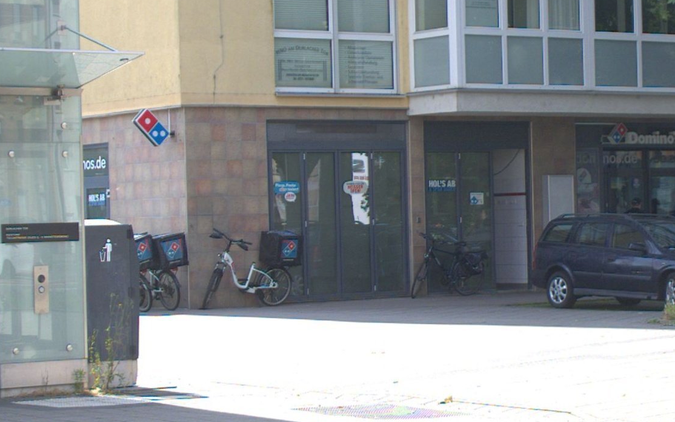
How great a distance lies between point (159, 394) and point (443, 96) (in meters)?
17.7

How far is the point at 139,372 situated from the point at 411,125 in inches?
701

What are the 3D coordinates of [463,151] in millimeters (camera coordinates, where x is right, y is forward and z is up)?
(2235, 36763, 1034)

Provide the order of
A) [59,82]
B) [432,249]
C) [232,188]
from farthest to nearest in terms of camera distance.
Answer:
1. [432,249]
2. [232,188]
3. [59,82]

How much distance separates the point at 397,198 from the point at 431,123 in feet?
4.72

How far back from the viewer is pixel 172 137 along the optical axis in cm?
3363

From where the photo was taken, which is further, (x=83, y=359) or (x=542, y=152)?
(x=542, y=152)

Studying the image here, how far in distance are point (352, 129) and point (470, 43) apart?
2468 millimetres

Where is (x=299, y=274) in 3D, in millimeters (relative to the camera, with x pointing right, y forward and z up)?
(-631, 34130, -1046)

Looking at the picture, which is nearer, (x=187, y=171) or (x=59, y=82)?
(x=59, y=82)

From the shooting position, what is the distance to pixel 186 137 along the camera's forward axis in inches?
1333

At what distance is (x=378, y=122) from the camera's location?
35690 mm

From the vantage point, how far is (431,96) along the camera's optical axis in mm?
35880

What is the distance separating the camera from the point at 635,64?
37103mm

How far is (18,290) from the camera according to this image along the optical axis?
58.0ft

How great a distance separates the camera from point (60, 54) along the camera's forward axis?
58.8ft

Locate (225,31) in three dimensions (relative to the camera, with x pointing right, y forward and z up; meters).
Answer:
(-1.82, 33.79, 2.90)

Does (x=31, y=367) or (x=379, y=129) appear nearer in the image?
(x=31, y=367)

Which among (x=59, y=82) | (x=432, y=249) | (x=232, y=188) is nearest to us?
(x=59, y=82)

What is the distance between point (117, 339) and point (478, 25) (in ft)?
57.6

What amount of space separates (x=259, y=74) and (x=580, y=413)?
60.9 feet

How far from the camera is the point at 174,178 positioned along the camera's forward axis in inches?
1354

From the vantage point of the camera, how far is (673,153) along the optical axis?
140 ft
